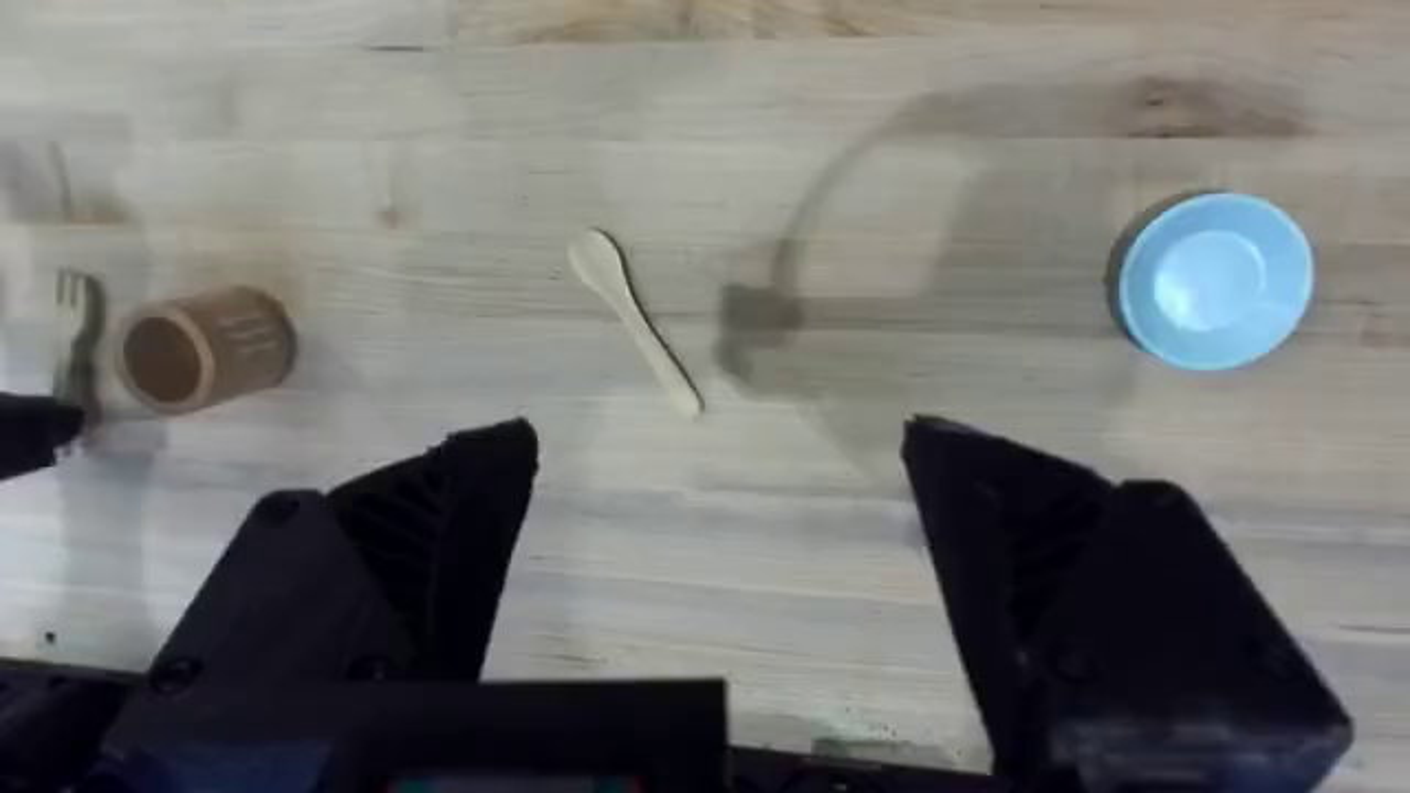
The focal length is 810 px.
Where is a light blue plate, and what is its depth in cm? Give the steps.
Pixel: (1217, 263)
Endpoints: (1215, 194), (1215, 368)
Size in the image = 368 - 194 = 174 px
Actual size ≈ 7.9 cm
Depth = focal length * actual size / size in the image = 810 * 7.9 / 174 = 36.8 cm
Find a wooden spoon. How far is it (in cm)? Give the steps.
Pixel: (595, 254)
Endpoints: (581, 236), (699, 414)
Size in the image = sqrt((699 - 581)^2 + (414 - 236)^2) = 214 px
Actual size ≈ 11.0 cm
Depth = focal length * actual size / size in the image = 810 * 11.0 / 214 = 41.6 cm
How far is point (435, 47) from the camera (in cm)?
40.7
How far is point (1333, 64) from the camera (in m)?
0.35
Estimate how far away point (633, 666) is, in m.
0.47
